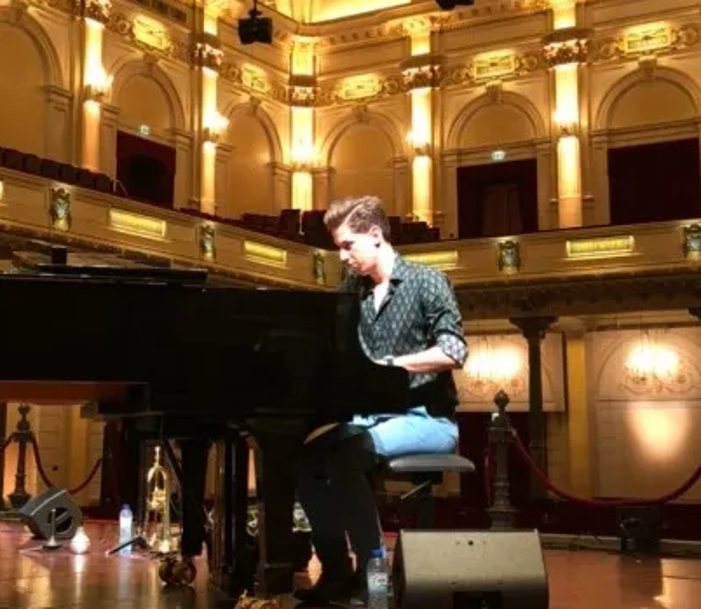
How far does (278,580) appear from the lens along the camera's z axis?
344 centimetres

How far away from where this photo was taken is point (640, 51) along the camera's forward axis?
19.6 metres

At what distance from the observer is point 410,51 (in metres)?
21.2

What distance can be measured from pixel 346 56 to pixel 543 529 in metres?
10.5

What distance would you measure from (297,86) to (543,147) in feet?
16.1

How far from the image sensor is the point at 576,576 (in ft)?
17.1

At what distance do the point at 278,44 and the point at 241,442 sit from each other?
18.5 meters

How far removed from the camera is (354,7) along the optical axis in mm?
22120

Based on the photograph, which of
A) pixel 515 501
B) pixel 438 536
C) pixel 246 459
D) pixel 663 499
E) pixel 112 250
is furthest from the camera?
pixel 515 501

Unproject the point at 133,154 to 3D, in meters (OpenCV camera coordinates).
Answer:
(-3.49, -2.41, 18.48)

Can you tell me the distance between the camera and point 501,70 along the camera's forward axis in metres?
20.5

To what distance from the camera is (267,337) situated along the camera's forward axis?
3.51m

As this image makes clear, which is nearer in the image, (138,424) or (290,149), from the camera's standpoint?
(138,424)

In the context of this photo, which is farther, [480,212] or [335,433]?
[480,212]

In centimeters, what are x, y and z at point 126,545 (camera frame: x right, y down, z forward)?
(-121, 130, 631)

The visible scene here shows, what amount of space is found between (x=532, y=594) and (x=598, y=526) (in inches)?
500

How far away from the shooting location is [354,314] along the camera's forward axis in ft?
11.6

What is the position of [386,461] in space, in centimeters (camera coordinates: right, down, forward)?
(11, 50, 378)

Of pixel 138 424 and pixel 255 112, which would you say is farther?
pixel 255 112

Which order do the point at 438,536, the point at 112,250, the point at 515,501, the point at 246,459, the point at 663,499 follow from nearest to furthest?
the point at 438,536, the point at 246,459, the point at 663,499, the point at 112,250, the point at 515,501

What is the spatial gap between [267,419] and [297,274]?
14.9 metres

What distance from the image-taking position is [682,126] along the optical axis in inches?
768

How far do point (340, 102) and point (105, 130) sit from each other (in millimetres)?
5653
